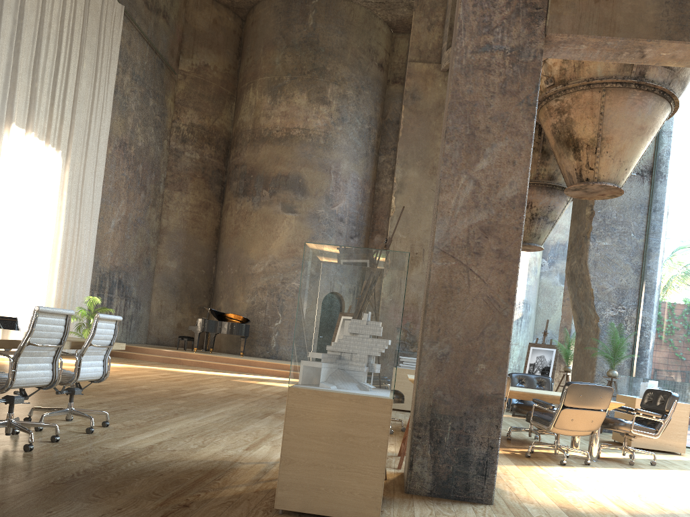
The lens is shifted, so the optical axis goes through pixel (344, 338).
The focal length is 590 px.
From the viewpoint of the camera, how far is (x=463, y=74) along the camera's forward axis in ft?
13.8

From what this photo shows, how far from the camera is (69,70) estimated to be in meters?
12.7

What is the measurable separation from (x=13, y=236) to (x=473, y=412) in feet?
35.3

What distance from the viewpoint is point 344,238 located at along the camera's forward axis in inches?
730

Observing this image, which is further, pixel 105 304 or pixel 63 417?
pixel 105 304

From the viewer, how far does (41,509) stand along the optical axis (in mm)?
2956

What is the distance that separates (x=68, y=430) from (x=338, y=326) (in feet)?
178

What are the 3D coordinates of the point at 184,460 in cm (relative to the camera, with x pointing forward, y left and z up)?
(441, 120, -91)

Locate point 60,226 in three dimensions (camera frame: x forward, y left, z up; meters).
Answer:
(12.96, 6.22, 2.45)

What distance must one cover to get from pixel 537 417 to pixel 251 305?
1281 centimetres

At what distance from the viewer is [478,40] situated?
420cm

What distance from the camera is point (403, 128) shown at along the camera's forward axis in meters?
11.2

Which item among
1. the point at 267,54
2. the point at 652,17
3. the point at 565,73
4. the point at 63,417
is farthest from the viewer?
the point at 267,54

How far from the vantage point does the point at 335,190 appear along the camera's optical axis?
719 inches

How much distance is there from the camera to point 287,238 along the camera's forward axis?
1794 centimetres

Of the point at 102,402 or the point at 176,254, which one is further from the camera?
the point at 176,254

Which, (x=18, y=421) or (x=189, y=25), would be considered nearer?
(x=18, y=421)

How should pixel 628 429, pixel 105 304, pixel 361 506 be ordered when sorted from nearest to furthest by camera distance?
pixel 361 506 → pixel 628 429 → pixel 105 304

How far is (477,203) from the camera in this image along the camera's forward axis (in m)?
4.17

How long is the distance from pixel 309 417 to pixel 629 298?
28.6 ft

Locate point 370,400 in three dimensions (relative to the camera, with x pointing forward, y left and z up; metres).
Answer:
(3.29, -0.14, -0.35)

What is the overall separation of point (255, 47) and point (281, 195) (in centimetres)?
503

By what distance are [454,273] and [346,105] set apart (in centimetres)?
1568
